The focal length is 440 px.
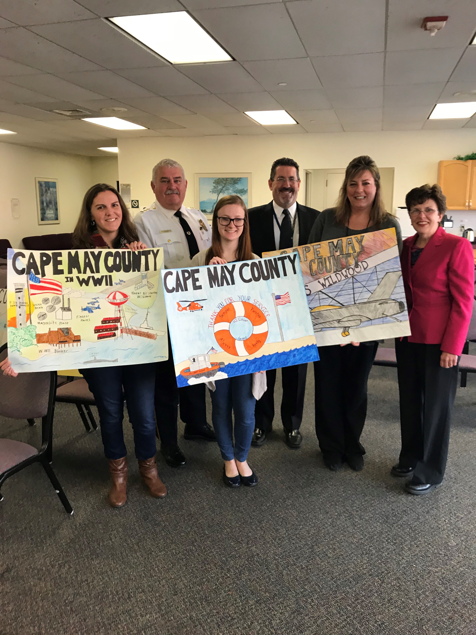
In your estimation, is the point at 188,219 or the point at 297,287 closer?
the point at 297,287

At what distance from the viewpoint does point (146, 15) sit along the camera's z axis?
3219 mm

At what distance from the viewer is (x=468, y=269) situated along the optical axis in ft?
6.91

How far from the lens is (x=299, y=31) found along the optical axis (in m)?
3.46

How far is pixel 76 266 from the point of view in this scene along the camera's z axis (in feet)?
6.79

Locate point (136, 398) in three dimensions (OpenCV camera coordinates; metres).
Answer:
(-0.52, 0.41, 2.25)

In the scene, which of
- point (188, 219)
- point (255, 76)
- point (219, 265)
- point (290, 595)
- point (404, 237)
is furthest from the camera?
point (404, 237)

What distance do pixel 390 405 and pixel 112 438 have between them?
88.8 inches

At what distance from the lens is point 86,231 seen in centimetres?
221

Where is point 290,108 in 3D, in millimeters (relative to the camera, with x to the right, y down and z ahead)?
(734, -2917, 6160)

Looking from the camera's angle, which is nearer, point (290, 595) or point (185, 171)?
point (290, 595)

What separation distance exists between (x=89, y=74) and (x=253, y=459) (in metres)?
4.20

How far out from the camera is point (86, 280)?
6.82 feet

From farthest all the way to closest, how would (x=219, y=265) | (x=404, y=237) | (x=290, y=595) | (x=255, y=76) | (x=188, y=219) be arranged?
(x=404, y=237)
(x=255, y=76)
(x=188, y=219)
(x=219, y=265)
(x=290, y=595)

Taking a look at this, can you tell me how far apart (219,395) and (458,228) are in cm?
748

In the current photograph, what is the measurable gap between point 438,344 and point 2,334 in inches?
90.3

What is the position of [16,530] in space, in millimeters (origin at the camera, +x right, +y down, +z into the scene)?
(-1088, 1047, 2166)

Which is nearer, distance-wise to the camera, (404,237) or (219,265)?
(219,265)

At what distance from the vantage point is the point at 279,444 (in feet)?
9.65

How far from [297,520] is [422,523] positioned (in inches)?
24.1

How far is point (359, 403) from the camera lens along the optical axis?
8.13ft

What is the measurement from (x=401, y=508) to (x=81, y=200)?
12623 mm

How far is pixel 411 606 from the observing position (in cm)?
170
